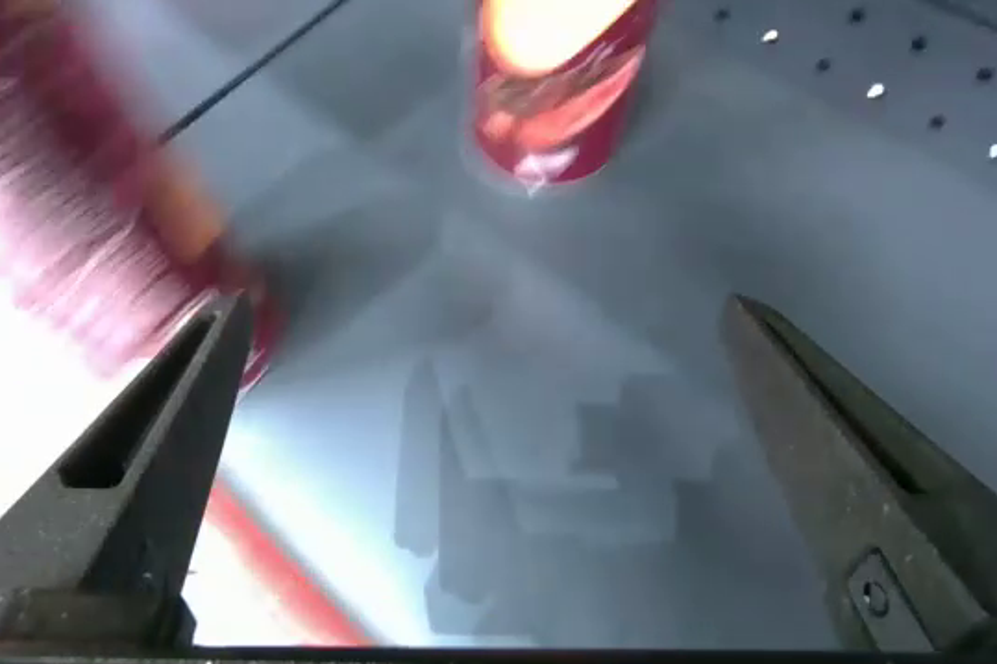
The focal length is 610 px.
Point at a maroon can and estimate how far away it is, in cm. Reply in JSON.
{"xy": [559, 58], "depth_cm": 19.5}
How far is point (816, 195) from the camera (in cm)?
25.7
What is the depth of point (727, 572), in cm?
19.8
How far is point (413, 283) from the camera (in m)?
0.247
